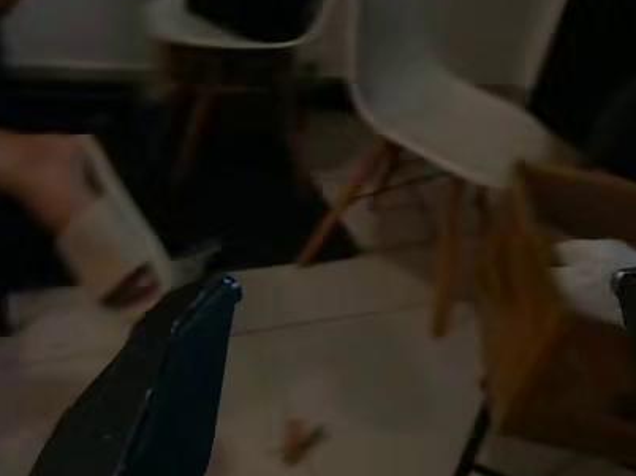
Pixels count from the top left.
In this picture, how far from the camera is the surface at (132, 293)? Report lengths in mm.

Roughly 786 mm

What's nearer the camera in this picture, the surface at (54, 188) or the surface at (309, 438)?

The surface at (54, 188)

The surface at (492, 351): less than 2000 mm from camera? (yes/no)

Yes

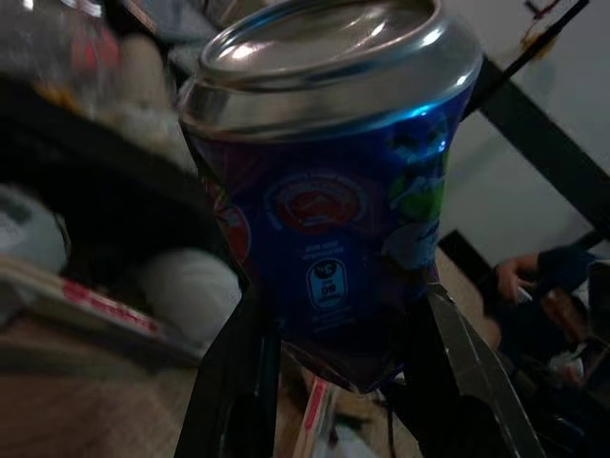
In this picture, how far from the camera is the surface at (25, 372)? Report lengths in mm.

Roughly 149 mm

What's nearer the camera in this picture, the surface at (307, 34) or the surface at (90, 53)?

The surface at (307, 34)

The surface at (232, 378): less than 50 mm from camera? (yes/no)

No

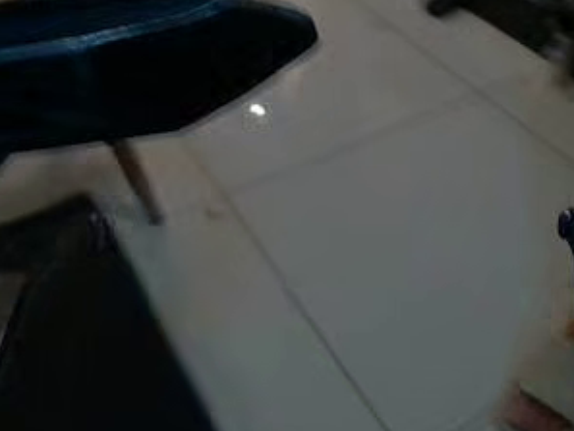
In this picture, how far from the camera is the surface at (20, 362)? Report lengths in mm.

Roughly 80 mm

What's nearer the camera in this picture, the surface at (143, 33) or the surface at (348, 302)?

The surface at (143, 33)

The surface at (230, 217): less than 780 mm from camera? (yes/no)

No

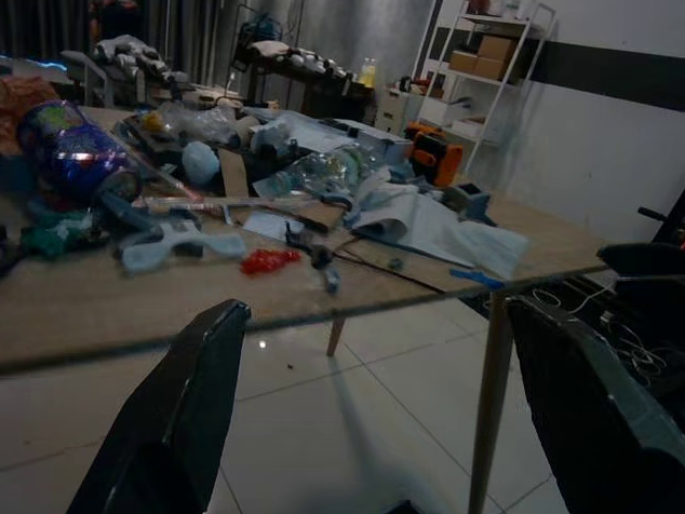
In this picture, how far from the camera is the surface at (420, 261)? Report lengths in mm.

Roughly 487 mm

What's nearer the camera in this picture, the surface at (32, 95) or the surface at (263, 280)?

The surface at (263, 280)

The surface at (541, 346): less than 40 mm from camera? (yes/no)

No

